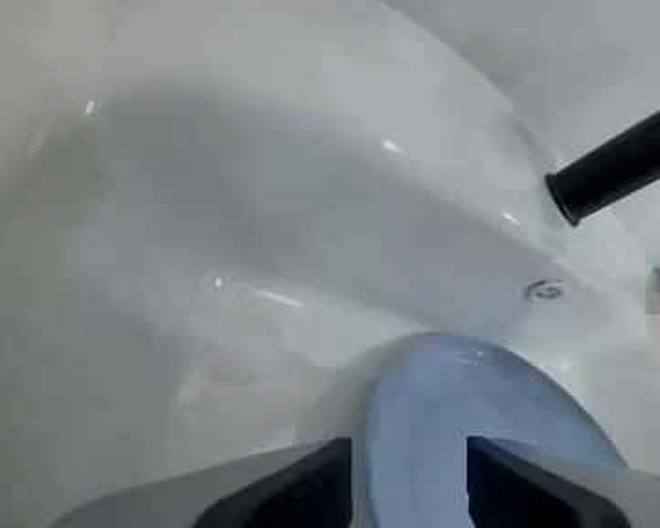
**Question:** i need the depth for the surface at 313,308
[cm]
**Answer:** roughly 17.5 cm

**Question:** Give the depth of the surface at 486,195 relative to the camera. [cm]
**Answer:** roughly 12.8 cm

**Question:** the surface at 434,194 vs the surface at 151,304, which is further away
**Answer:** the surface at 151,304

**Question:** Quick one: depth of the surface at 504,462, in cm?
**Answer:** roughly 6.4 cm

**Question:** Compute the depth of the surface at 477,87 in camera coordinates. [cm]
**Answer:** roughly 15.3 cm

